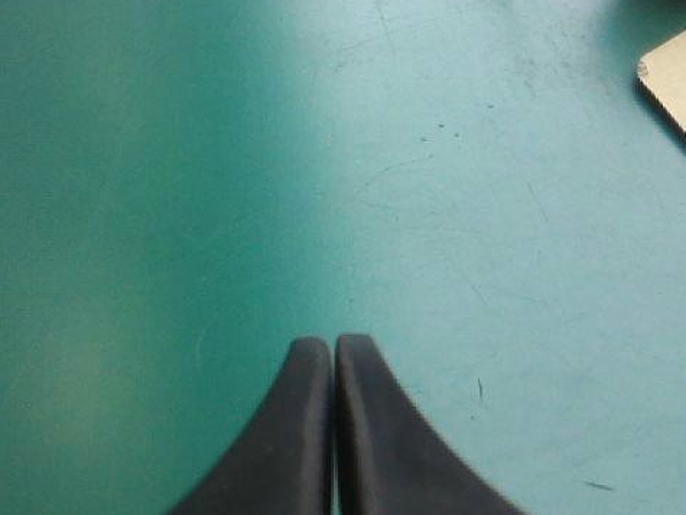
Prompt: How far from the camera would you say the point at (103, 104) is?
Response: approximately 40.4 centimetres

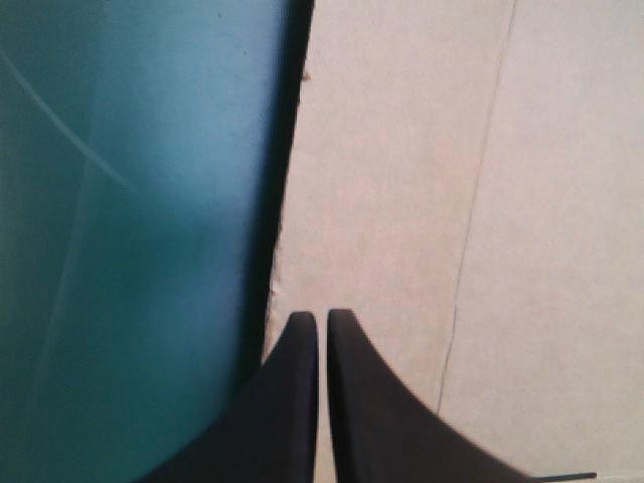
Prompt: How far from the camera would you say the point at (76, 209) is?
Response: approximately 18.3 centimetres

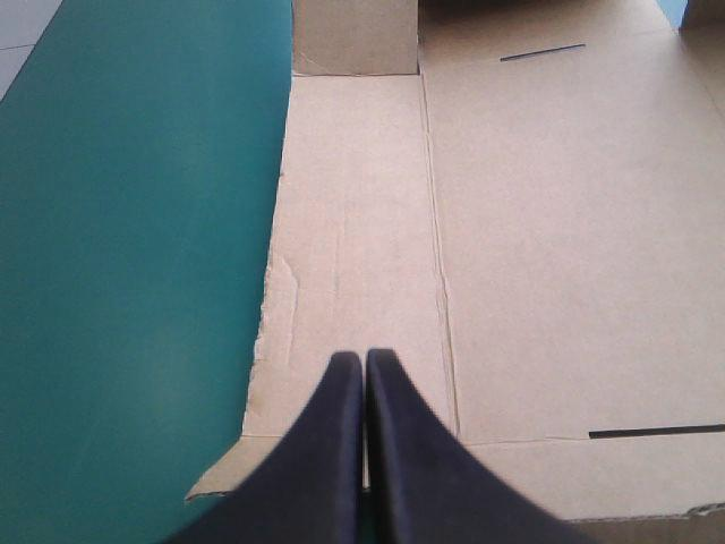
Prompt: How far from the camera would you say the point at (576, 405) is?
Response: approximately 26.6 centimetres

